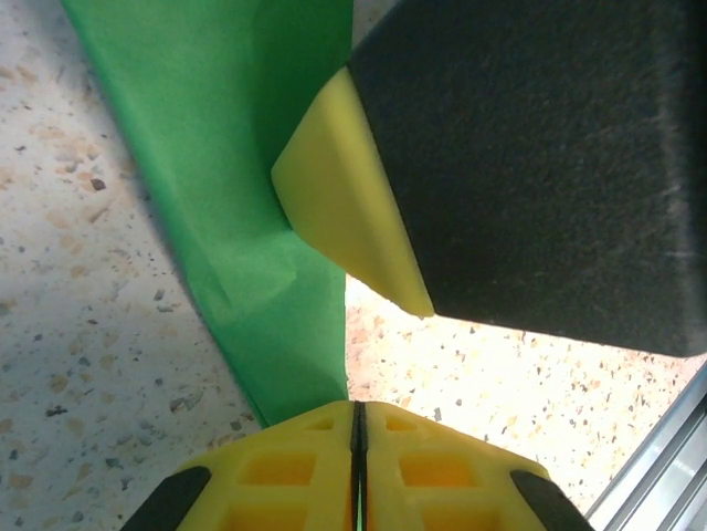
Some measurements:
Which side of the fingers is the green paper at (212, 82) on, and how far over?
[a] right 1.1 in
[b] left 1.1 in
[b]
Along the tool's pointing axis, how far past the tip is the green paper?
0.8 in
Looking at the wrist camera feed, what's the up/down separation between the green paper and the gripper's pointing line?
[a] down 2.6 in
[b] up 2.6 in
[b]
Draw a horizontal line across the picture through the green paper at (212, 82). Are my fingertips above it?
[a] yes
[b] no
[b]
